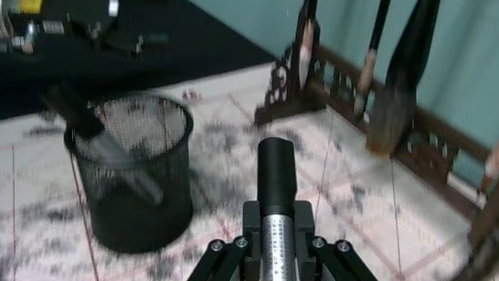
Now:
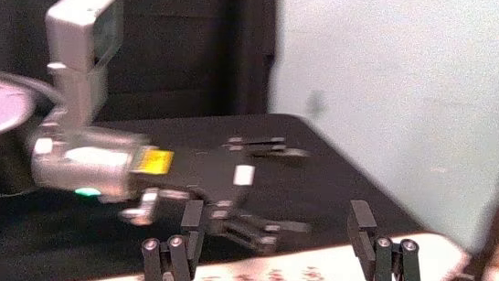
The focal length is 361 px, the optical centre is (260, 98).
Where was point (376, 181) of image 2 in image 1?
[244, 34]
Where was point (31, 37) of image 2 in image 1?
out of view
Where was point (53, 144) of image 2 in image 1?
out of view
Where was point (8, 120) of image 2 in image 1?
out of view
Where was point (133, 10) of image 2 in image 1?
out of view
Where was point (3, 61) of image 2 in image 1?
out of view
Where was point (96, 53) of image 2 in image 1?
out of view
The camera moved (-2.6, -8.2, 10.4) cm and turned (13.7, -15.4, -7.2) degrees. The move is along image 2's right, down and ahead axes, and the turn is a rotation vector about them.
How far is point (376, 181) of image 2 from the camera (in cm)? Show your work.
In image 1: (244, 34)
Lens distortion: small
With the camera's turn undone = (244, 34) rotated by (-13.7, 15.4, 7.2) degrees = (345, 125)
Parallax in y = 125 − 181 = -56 px
Pixels from centre = 125 − 98 = 27 px
Depth = (focal length × move down − pixels from centre × move ahead) / parallax = (361 × (-8.2) − 27 × 10.4) / (-56) = (-2960.2 − 280.8) / (-56) = -3241 / (-56) = 57.9 cm
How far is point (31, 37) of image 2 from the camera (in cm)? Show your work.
In image 1: out of view, so can't triangulate
Depth ≈ 77.5 cm
